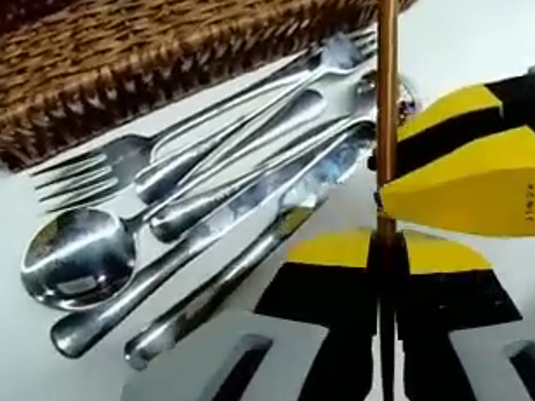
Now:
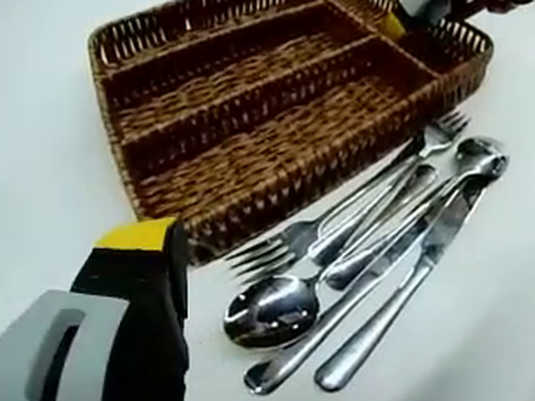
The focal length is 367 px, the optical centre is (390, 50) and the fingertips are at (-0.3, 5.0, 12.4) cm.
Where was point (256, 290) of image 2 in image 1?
[61, 228]
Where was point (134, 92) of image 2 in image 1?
out of view
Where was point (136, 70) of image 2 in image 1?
out of view
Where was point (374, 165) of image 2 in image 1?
[245, 76]
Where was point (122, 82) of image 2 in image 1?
out of view
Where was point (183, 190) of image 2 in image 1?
[13, 63]
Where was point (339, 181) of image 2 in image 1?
[195, 87]
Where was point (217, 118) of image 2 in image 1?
out of view
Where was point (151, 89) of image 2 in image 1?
out of view
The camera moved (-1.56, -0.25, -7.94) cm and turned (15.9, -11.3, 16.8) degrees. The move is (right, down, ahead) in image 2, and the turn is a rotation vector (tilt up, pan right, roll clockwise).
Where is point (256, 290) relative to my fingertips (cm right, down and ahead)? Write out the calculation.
Match in image 1: (61, 228)
Lens distortion: too large to triangulate
Depth ~ 16.7 cm
Right of the camera ~ -7.6 cm
Down from the camera ~ 13.7 cm
From the fingertips = (right, down, depth) - fingertips = (-7.6, 13.7, 16.7) - (-0.3, 5.0, 12.4) = (-7.3, 8.7, 4.3) cm
Is that point where the fingertips would close? no
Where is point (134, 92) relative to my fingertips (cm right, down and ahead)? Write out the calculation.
Match in image 1: out of view, so can't triangulate
Depth ~ 26.6 cm
Right of the camera ~ -22.6 cm
Down from the camera ~ 3.7 cm
From the fingertips = (right, down, depth) - fingertips = (-22.6, 3.7, 26.6) - (-0.3, 5.0, 12.4) = (-22.3, -1.3, 14.2) cm
Is that point where the fingertips would close? no
